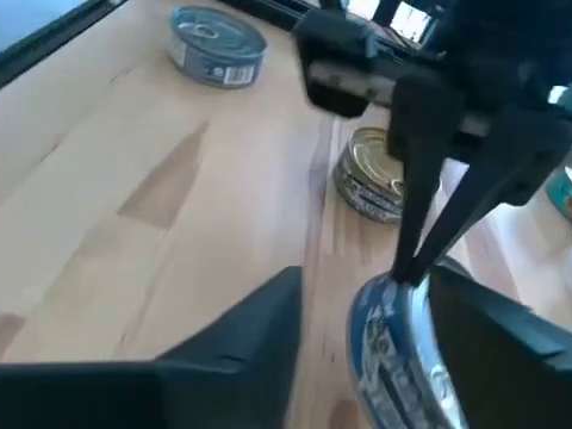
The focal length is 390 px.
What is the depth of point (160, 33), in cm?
36.9
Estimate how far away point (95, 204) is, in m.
0.22
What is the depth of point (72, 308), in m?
0.18
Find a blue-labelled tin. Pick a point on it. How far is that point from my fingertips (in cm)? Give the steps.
Where the fingertips would meet: at (371, 281), depth ≈ 10.9 cm
Blue-labelled tin: at (216, 47), depth ≈ 33.1 cm
Forward = object depth − fingertip depth = 33.1 − 10.9 = 22.2 cm
Right of the fingertips ≈ -11.1 cm
Down from the fingertips ≈ -16.3 cm
Straight-line distance = √(forward² + right² + down²) = √(22.2² + (-11.1)² + (-16.3)²) = 29.7 cm
